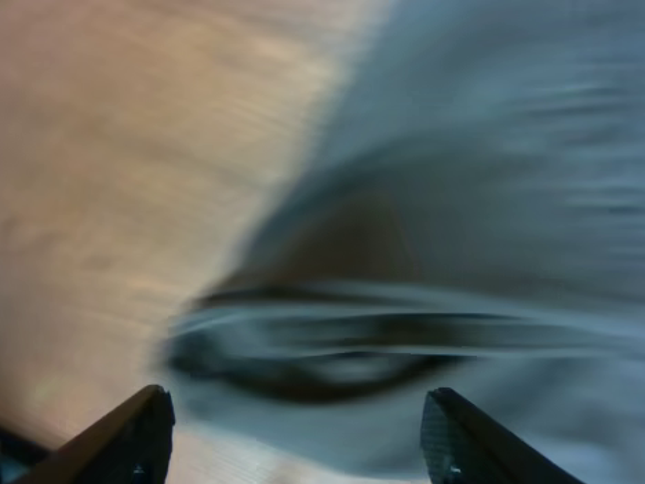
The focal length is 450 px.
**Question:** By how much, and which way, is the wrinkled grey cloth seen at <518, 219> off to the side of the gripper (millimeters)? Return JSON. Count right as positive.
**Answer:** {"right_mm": 102}

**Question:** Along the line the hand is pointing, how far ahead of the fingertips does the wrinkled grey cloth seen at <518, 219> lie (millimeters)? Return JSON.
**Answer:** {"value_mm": 121}

